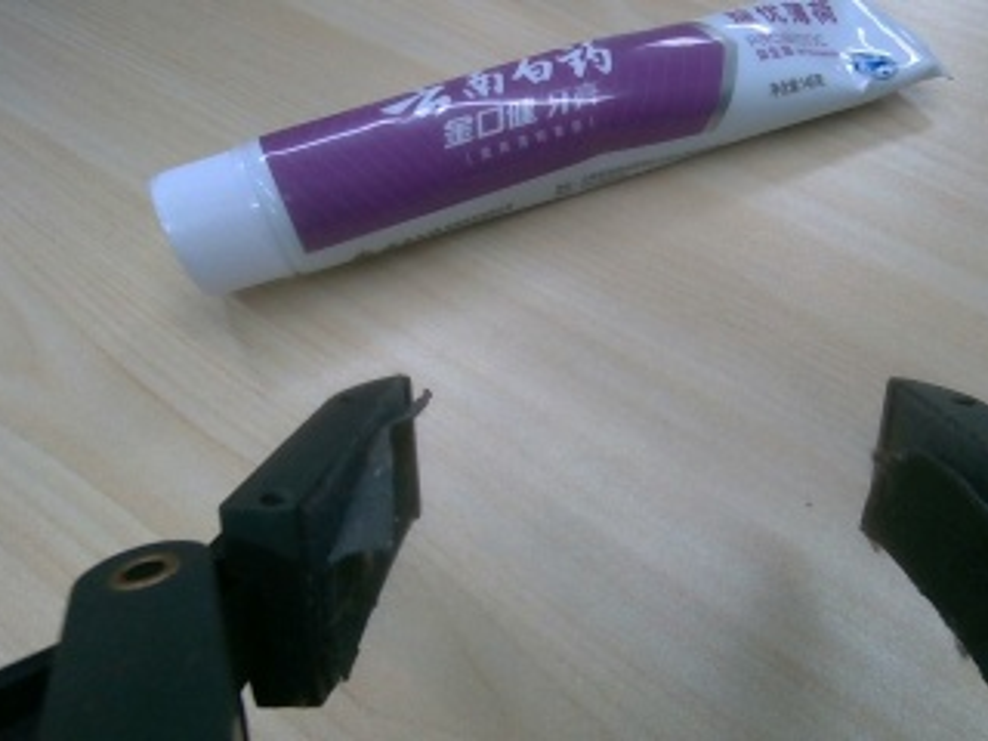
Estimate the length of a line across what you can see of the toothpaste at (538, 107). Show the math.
Real size ≈ 3.2 cm
Edge pixels: (524, 59), (565, 196)
Size in the image = √((565 - 524)² + (196 - 59)²) = 143 px
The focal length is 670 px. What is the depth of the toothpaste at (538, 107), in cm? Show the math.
Distance = focal length · real size / size in the image = 670 · 3.2 / 143 = 15.0 cm
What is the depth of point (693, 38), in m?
0.162
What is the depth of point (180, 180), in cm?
13.5
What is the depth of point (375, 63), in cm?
20.2
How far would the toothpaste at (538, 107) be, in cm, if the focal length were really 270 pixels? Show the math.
Distance = focal length · real size / size in the image = 270 · 3.2 / 143 = 6.0 cm
